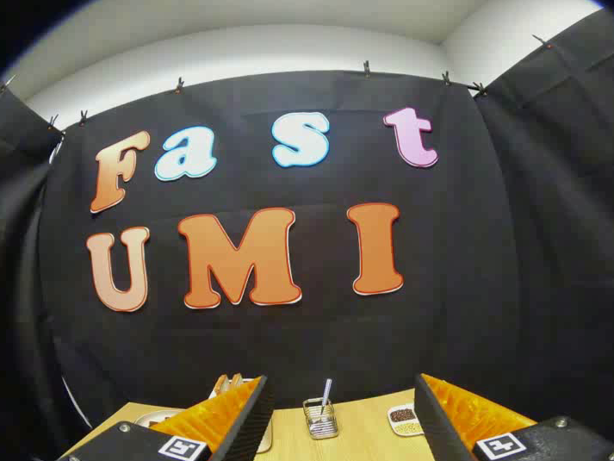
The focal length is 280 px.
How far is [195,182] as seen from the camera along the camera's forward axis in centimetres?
84.3

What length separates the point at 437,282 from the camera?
2.527 ft

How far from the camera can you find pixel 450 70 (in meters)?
1.148

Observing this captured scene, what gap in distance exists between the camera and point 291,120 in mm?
902

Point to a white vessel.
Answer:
(266,440)

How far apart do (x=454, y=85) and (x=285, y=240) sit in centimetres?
108.4

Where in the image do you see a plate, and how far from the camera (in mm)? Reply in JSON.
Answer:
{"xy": [157, 415], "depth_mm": 554}

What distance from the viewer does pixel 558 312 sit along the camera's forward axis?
597 mm

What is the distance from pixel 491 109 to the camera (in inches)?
36.37

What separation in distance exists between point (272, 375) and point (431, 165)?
0.916m

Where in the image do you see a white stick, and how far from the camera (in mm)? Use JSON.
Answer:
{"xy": [326, 391], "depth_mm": 573}

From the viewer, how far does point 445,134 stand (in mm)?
914

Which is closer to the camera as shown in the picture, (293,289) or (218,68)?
(293,289)

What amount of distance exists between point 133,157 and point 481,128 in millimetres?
1355

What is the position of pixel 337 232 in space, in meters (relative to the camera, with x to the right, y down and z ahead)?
(0.085, 0.005, 0.798)

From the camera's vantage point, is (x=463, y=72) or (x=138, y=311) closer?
(x=138, y=311)

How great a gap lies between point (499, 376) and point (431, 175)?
84.9 centimetres

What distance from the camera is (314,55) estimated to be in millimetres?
1132

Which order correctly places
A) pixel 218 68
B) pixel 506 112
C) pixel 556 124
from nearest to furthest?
pixel 556 124 → pixel 506 112 → pixel 218 68

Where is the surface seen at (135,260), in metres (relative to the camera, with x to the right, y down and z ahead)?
(-0.557, 0.089, 0.788)
